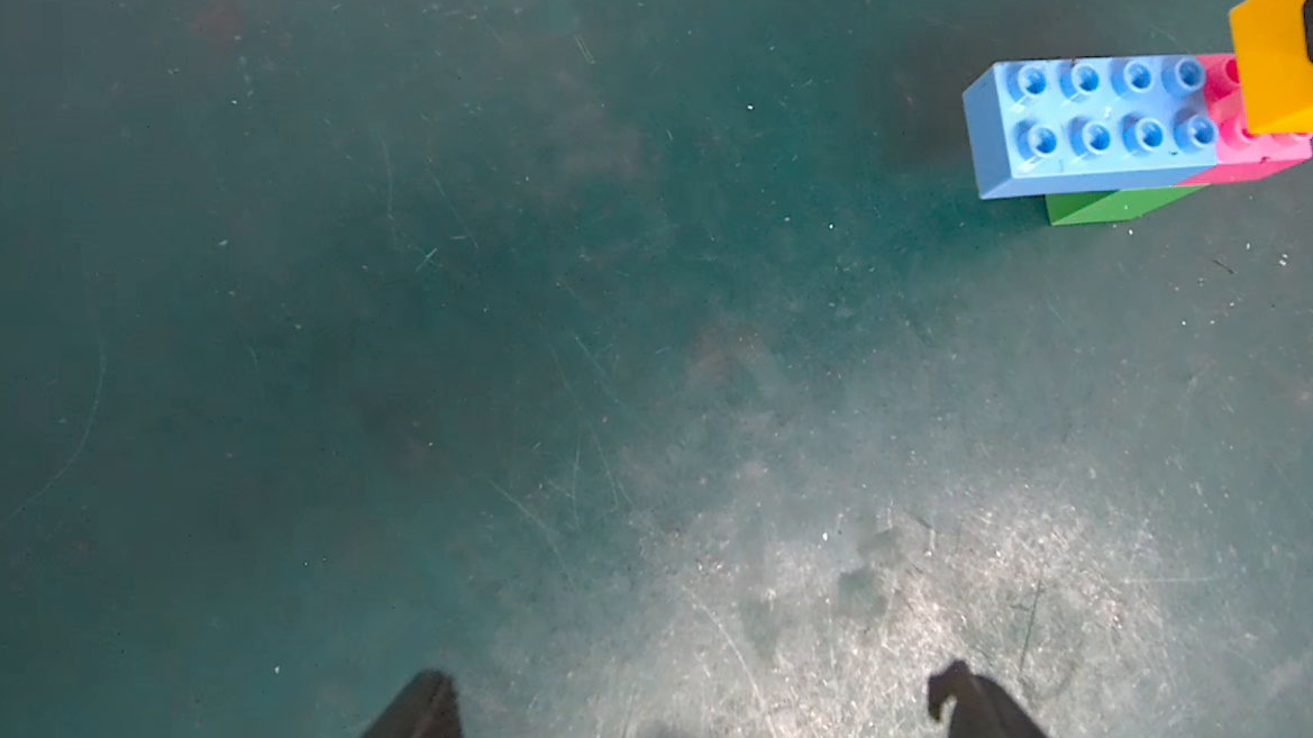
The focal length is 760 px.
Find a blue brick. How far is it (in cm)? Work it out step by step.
Position in the image: (1073, 127)
Opposite edges: (969, 132), (1209, 116)
Size in the image = sqrt((1209 - 969)**2 + (132 - 116)**2) = 241 px
Physical size ~ 6.4 cm
Distance = focal length * physical size / size in the image = 760 * 6.4 / 241 = 20.2 cm
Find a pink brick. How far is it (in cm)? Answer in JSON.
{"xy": [1267, 160], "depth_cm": 21.0}
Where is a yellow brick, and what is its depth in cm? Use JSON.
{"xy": [1297, 99], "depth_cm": 17.7}
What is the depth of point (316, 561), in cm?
21.4
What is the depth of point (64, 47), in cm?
23.0
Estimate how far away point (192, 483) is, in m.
0.213
